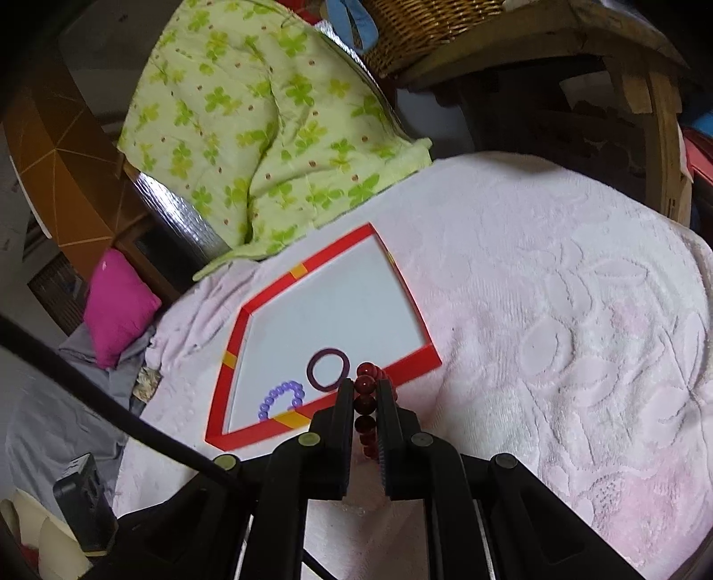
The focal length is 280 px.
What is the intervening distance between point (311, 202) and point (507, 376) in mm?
703

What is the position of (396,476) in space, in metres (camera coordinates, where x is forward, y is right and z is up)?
(0.067, 0.010, -0.046)

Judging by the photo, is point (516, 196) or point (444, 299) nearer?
point (444, 299)

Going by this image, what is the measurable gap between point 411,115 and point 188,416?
106.7 centimetres

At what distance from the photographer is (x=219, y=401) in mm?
303

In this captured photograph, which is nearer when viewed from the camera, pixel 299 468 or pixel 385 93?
pixel 299 468

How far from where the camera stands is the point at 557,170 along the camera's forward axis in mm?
302

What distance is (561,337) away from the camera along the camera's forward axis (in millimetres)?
165

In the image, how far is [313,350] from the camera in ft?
0.985

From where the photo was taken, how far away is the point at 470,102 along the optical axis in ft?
2.266

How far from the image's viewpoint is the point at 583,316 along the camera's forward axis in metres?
0.161

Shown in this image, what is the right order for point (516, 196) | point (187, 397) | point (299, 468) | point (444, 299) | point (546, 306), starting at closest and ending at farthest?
point (299, 468)
point (546, 306)
point (444, 299)
point (516, 196)
point (187, 397)

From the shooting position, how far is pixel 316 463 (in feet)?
0.240

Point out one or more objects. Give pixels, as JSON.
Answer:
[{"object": "red bracelet", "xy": [366, 402]}]

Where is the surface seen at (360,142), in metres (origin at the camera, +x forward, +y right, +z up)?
(0.697, -0.004, 0.510)

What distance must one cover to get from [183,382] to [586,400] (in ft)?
2.130

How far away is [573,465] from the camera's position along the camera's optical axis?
4.20 inches

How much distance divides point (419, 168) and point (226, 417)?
618mm
